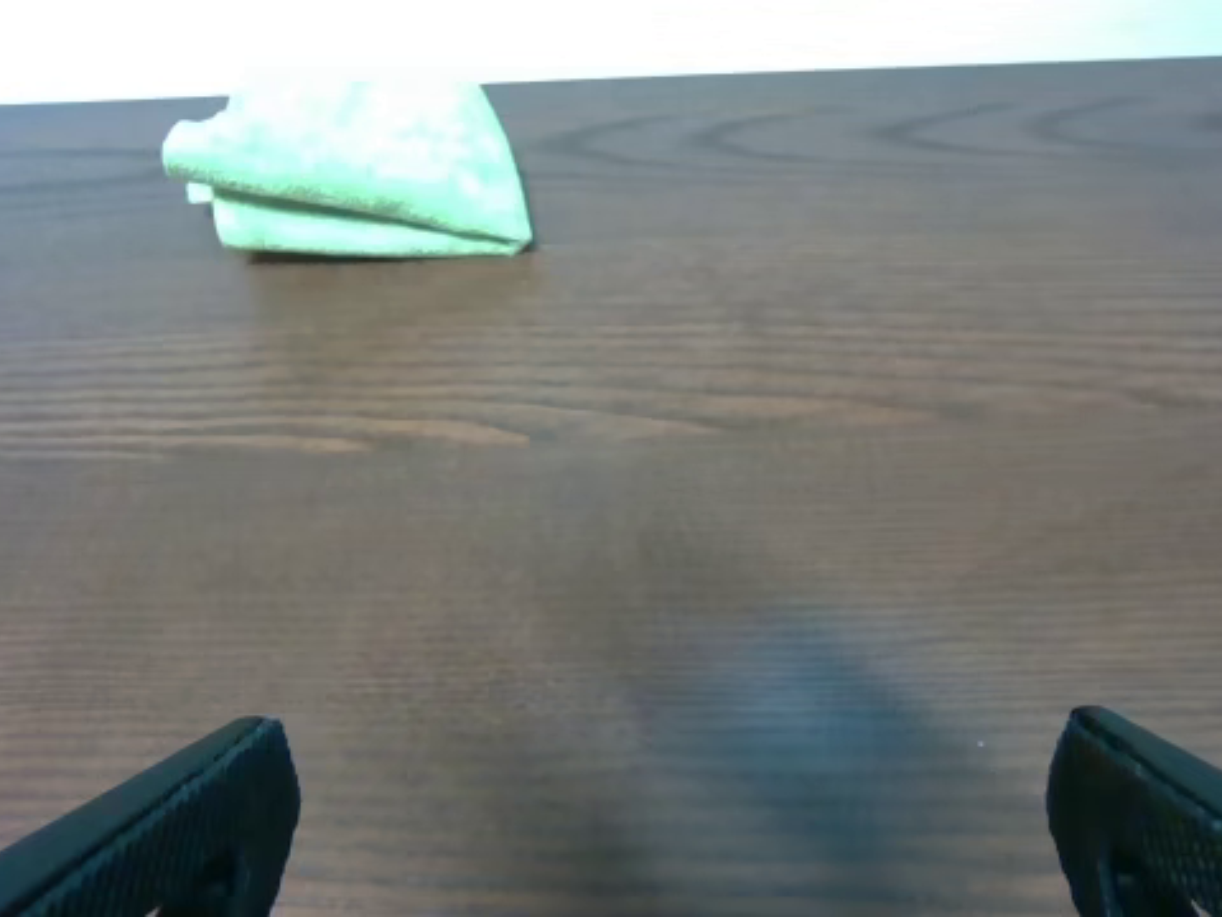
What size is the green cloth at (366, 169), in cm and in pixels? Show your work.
Real size: about 15.2 cm
Endpoints: (166, 169), (515, 169)
Size in the image = 515 - 166 = 349 px
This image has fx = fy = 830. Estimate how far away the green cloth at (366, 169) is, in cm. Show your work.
Depth = focal length * real size / size in the image = 830 * 15.2 / 349 = 36.1 cm
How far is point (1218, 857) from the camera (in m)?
0.061
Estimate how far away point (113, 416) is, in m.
0.337
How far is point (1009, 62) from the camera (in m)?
0.580
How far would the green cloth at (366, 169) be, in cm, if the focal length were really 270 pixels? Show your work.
Depth = focal length * real size / size in the image = 270 * 15.2 / 349 = 11.8 cm
